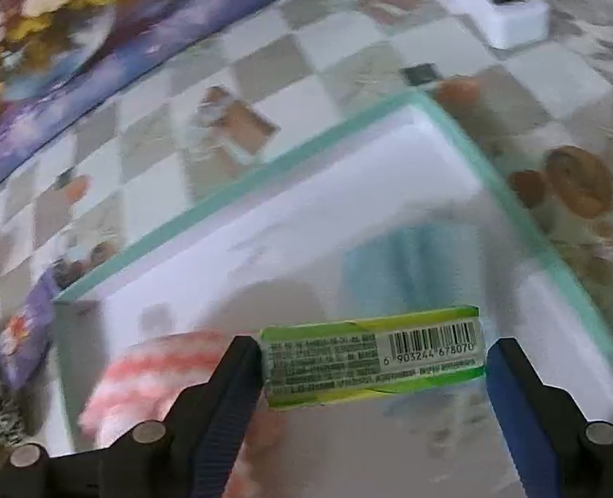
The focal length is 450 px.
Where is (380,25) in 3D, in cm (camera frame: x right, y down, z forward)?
(5.6, -18.1, 33.0)

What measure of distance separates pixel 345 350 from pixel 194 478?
0.172ft

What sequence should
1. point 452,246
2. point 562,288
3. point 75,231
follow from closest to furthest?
point 562,288
point 452,246
point 75,231

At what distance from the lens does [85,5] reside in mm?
358

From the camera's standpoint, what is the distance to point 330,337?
4.36 inches

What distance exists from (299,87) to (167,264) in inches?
6.41

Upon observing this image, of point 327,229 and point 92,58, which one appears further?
point 92,58

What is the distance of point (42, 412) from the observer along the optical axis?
0.976 ft

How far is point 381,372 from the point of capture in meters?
0.11

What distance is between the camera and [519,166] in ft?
0.80

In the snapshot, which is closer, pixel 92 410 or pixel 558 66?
pixel 92 410

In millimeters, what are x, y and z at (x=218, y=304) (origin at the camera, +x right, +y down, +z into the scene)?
(-54, 34, 273)

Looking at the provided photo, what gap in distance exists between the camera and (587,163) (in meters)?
0.23

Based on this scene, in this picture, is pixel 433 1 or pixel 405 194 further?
pixel 433 1

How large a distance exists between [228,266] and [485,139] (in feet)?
0.59

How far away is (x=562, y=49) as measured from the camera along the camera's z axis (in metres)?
0.27

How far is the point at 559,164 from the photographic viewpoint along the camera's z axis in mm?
236

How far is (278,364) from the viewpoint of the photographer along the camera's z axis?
10.9 centimetres

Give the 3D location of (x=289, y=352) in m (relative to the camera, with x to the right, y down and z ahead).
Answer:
(-0.004, 0.026, 0.109)

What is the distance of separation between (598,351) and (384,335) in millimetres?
137

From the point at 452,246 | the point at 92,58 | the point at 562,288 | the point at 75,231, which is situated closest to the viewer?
the point at 562,288

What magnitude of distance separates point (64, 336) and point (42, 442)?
9.6 centimetres

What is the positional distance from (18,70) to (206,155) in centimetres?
26.6
